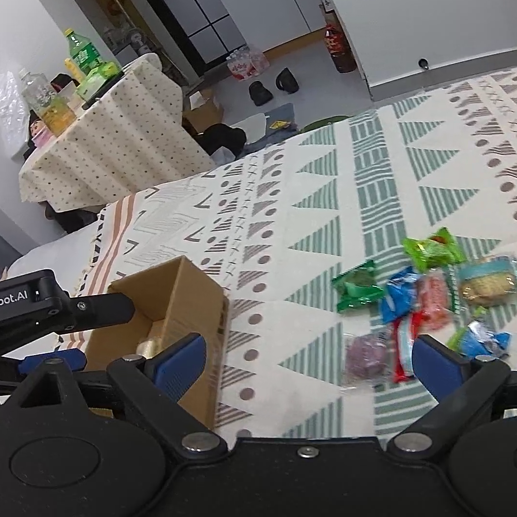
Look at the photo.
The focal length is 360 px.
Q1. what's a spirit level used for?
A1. it's used to check whether a surface is perfectly horizontal or vertical.

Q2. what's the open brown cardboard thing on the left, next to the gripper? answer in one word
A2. box

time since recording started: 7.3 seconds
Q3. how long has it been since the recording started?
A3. 7.3 seconds

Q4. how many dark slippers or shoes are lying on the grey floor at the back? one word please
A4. two

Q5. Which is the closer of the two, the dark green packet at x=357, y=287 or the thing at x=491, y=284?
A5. the thing at x=491, y=284

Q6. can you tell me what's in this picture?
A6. a black gripper with blue pads is over a patterned white and green cloth with a cardboard container and a pile of colourful small packets, with a cloth-covered table holding bottles in the background.

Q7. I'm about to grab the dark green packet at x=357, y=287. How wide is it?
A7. 1.7 in

